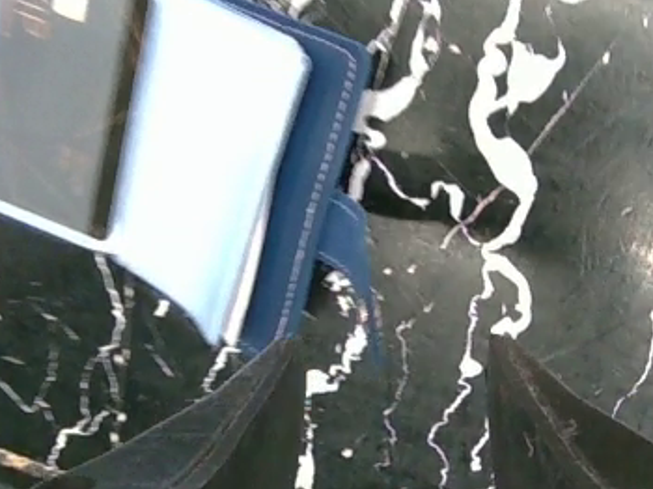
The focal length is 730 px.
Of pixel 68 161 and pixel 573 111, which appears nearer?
pixel 573 111

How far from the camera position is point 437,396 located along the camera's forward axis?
0.252 m

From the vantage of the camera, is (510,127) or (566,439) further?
(510,127)

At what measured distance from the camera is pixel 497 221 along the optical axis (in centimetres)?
22.7

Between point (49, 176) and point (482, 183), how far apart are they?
14.7 cm

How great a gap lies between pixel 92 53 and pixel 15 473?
7.54 inches

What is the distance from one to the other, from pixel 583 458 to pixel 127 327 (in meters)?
0.227

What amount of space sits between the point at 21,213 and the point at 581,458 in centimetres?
23.4

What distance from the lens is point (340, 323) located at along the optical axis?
25.5 centimetres

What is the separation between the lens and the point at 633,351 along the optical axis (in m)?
0.225

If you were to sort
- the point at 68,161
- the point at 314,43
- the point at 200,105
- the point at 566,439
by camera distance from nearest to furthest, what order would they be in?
the point at 566,439
the point at 314,43
the point at 200,105
the point at 68,161

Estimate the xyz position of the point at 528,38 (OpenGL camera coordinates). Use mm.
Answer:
(59, 60, -209)

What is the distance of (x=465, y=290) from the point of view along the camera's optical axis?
0.237m

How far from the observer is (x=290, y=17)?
8.89 inches

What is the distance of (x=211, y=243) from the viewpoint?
24.8 centimetres

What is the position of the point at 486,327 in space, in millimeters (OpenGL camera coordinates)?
(53, -28, -239)

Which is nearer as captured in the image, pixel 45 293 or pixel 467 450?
pixel 467 450

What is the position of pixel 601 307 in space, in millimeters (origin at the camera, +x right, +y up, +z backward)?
(87, -20, -224)

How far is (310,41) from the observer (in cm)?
20.4

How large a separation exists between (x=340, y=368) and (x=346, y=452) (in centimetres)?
3.5

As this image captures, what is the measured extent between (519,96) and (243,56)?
3.27 inches

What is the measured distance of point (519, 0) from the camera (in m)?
0.206

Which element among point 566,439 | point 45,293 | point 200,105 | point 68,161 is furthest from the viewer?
point 45,293
